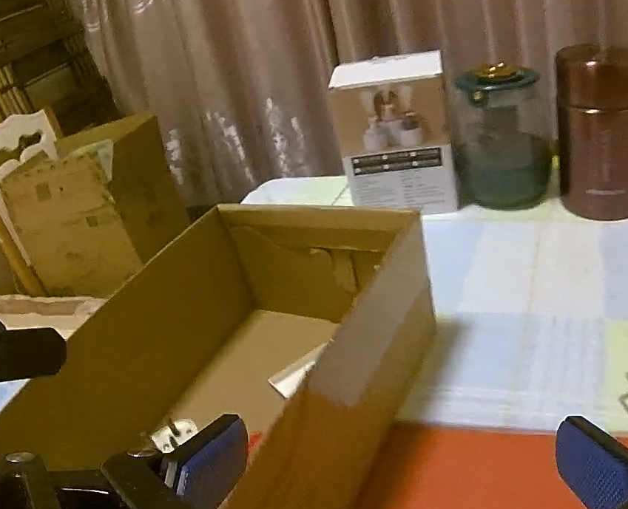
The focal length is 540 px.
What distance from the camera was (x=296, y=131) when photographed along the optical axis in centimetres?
178.3

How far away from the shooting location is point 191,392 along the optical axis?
0.510 m

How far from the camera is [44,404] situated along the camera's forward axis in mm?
373

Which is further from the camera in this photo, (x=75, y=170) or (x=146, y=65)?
(x=146, y=65)

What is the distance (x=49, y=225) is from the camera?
51.49 inches

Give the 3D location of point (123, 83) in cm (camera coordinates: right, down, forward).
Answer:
(-72.7, -63.9, 191.9)

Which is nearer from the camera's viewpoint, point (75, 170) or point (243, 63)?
point (75, 170)

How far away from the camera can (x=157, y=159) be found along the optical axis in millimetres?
1346

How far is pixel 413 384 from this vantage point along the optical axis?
45.2cm

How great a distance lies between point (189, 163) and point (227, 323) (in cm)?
152.6

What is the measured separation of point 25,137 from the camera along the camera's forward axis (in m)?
1.458

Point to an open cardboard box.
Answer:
[375, 312]

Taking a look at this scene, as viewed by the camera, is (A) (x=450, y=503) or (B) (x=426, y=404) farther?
(B) (x=426, y=404)

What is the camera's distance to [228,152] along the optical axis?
1.926 metres

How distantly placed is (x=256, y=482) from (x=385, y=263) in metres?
0.182

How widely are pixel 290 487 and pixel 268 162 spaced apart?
5.599ft

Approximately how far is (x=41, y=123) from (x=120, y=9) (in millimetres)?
541

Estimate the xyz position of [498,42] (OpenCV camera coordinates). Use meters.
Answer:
(0.485, -0.590, 1.376)
